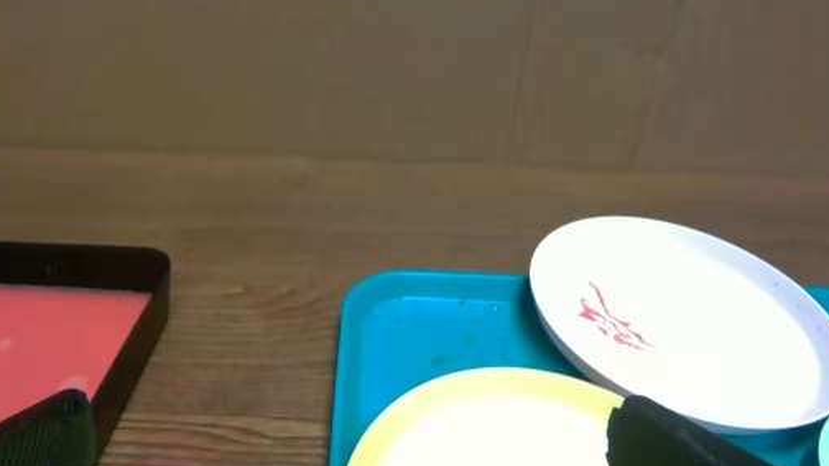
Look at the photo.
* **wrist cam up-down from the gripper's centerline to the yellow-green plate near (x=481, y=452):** down 15.4 centimeters
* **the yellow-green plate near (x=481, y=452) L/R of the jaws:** right
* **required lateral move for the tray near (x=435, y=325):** right
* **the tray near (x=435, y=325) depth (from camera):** 36.4 centimeters
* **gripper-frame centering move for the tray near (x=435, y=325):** right 5.5 centimeters; down 14.6 centimeters
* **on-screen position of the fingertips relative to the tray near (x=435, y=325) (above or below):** below
